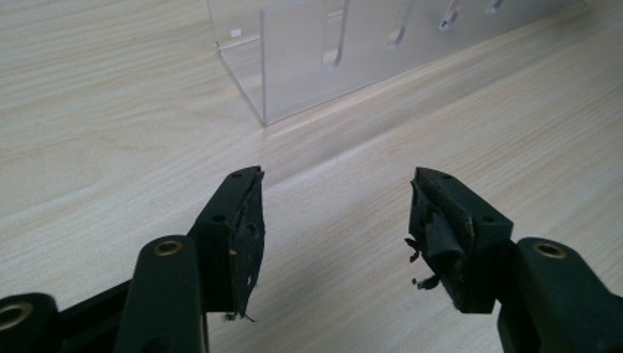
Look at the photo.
So how far away from us is the surface at (x=12, y=224) in this picture in millimeters? Use a full sentence.
Judging by eye, the surface at (x=12, y=224) is 138 mm from the camera.

Estimate the camera's range to the surface at (x=138, y=72). I need it in millimeters. Use a full sentence.
The camera sees the surface at (x=138, y=72) at a depth of 184 mm.

Give me the depth of the surface at (x=423, y=143). I need it in millimeters. Use a full sentence.
Relative to the camera, the surface at (x=423, y=143) sits at a depth of 181 mm.

What's the distance from my viewpoint to the surface at (x=348, y=52) in millimeters? Use a full sentence.
Along the camera's viewing axis, the surface at (x=348, y=52) is 155 mm out.

depth check: the surface at (x=58, y=199) vs the surface at (x=241, y=258), which is farther
Use a full sentence.
Seen from the camera, of the surface at (x=58, y=199) and the surface at (x=241, y=258) the further one is the surface at (x=58, y=199).

Tell me if the surface at (x=588, y=40) is nearer to the camera than 160 mm.
no

What's the as-the-crow-flies distance from the surface at (x=423, y=143) to the surface at (x=241, y=258) in millimeters? Use a full sentence.
The distance separating the surface at (x=423, y=143) and the surface at (x=241, y=258) is roughly 136 mm.

